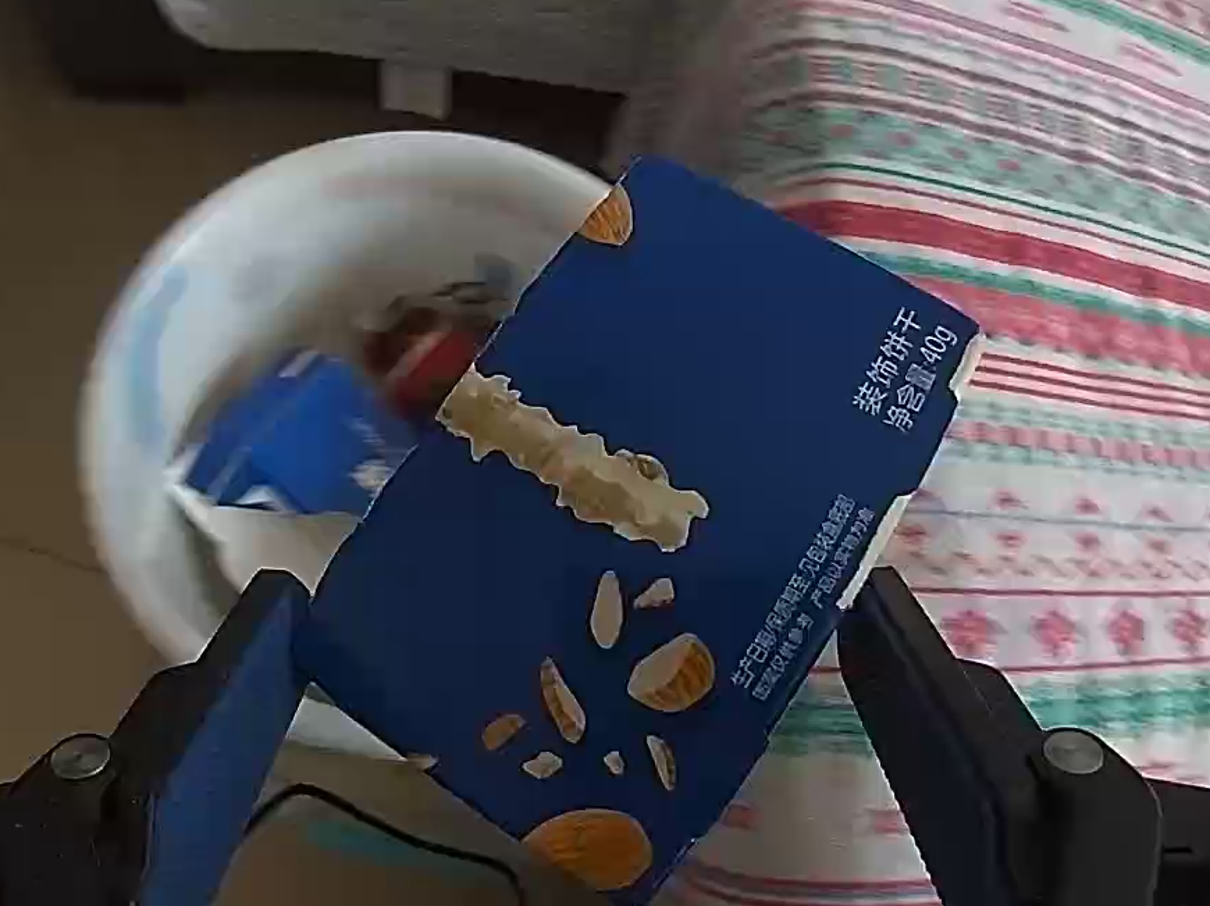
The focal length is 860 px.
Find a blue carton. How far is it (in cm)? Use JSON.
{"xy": [619, 546], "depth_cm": 10.5}
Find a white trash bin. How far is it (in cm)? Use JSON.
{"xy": [278, 264], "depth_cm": 27.8}
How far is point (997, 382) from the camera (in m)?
0.23
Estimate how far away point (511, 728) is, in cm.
9.8
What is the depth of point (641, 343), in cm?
11.4
